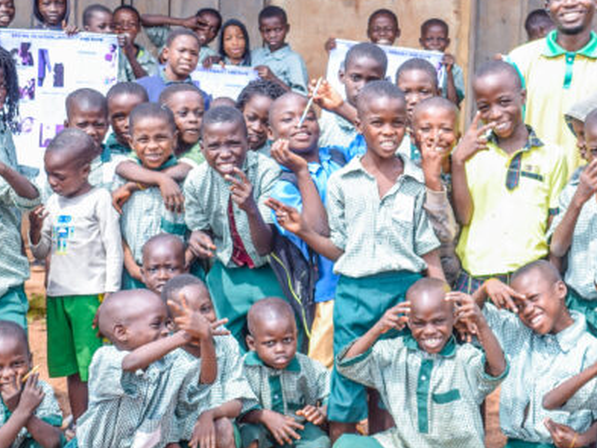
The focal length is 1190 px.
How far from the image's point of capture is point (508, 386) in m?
3.73

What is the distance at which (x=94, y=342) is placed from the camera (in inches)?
171

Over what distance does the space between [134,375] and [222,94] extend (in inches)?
98.6

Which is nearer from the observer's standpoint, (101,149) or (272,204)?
(272,204)

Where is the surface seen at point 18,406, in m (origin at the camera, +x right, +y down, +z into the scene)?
(-0.88, 0.57, 3.80)

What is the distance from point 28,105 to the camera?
634 cm

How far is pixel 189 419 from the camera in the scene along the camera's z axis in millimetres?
3844

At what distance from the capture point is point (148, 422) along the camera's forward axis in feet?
12.3

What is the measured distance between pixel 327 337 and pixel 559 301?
4.03 ft

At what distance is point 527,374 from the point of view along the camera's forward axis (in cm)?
368

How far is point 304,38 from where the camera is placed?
780 cm

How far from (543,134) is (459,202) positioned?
2.18ft

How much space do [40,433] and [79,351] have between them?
21.2 inches

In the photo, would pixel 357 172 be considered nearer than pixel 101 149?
Yes

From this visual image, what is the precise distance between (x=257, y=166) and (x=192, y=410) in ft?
3.04

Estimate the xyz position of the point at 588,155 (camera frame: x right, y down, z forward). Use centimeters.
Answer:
(96, -23, 389)

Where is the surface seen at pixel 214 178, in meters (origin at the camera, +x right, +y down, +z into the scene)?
(-0.29, -0.16, 4.23)

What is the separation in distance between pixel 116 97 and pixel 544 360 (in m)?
2.14

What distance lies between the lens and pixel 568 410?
3604 mm

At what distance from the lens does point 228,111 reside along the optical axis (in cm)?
416
